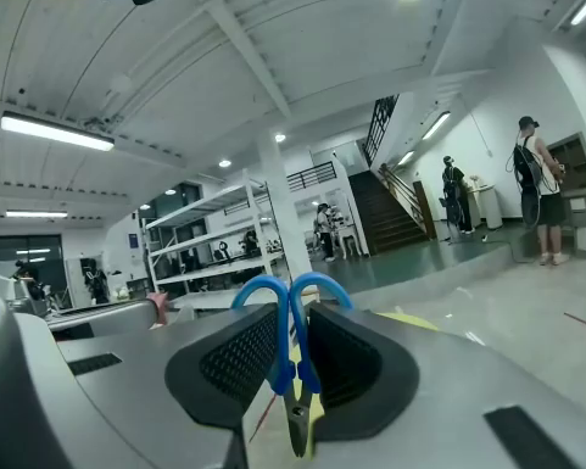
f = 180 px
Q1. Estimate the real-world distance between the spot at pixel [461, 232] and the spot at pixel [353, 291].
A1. Roughly 9.2 feet in a straight line.

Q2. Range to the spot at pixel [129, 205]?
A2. Roughly 10.1 feet.

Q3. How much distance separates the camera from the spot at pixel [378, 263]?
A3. The depth is 9.8 feet.

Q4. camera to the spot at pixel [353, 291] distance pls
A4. Approximately 7.2 feet.

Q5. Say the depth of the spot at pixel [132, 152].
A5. 5.7 feet or so.

